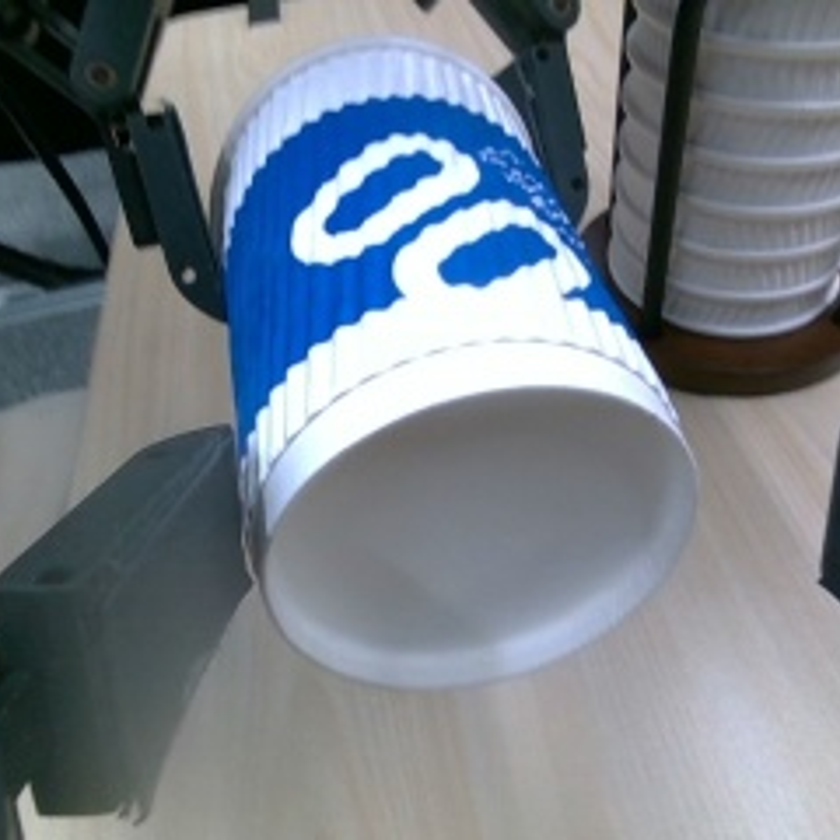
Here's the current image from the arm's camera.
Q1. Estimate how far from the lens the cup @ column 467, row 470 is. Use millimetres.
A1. About 96 mm.

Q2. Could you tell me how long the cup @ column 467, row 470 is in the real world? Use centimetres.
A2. About 11.4 cm.

